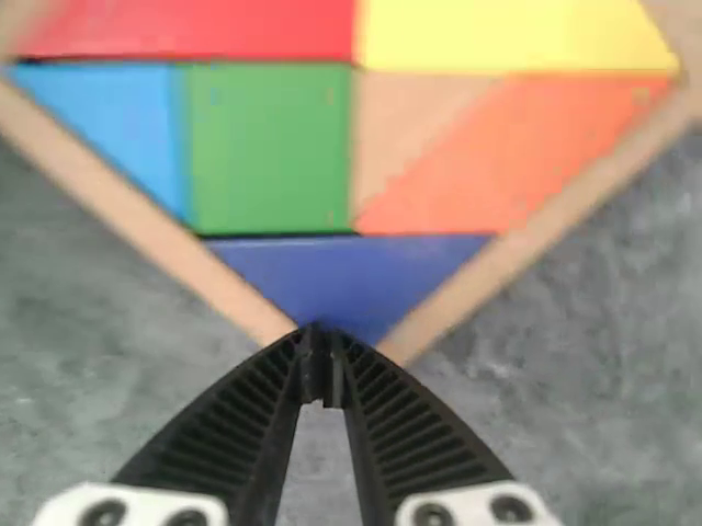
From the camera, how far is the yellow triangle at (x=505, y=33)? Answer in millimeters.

Roughly 102 mm from the viewpoint.

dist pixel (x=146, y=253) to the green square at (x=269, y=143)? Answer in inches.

Around 1.7 in.

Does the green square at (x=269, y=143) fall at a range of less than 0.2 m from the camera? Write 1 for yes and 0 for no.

1

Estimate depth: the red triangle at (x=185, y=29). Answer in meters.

I'd estimate 0.099 m.

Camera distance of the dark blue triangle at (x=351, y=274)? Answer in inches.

Roughly 4.8 in.

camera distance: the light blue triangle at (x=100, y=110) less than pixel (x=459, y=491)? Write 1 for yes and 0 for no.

0

